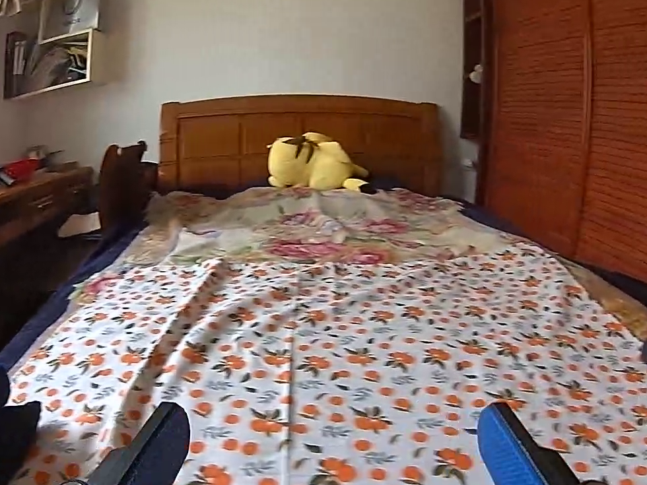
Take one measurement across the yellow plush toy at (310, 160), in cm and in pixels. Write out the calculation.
Real span ≈ 38.0 cm
Edge pixels: (268, 160), (352, 161)
Span in the image = √((352 - 268)² + (161 - 160)²) = 84 px
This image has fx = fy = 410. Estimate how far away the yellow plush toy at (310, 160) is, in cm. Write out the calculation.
Depth = focal length × real span / span in the image = 410 × 38.0 / 84 = 185.5 cm
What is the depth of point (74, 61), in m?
1.468
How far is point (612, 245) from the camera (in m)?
1.019
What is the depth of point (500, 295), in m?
0.895
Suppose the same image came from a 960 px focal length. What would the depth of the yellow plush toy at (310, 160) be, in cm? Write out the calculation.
Depth = focal length × real span / span in the image = 960 × 38.0 / 84 = 434.3 cm
